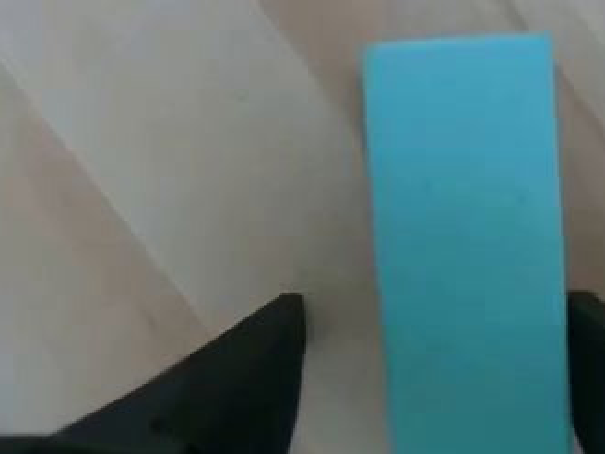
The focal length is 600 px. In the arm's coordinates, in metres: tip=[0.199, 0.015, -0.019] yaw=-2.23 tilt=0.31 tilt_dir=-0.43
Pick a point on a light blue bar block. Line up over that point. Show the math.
Light blue bar block: at (463, 251)
Spot straight below the gripper: (433, 321)
Gap right in the image ≈ 0.003 m
Gap up in the image ≈ 0.015 m
Image right, in the arm's axes = (cos(yaw), sin(yaw)) = (cos(-2.23), sin(-2.23)) = (-0.612, -0.790)
Image up, in the arm's axes = (-sin(yaw), cos(yaw)) = (0.790, -0.612)
Move = gap right × image right + gap up × image up = 0.003 × (-0.612, -0.790) + 0.015 × (0.790, -0.612) = (0.010, -0.012) m
Goal = tip + move = (0.199, 0.015) + (0.010, -0.012) = (0.209, 0.003) m
Length of the move = √(0.010² + (-0.012)²) = 0.016 m
Lined up already (within 0.02 m)? 0.016 < 0.02, so yes
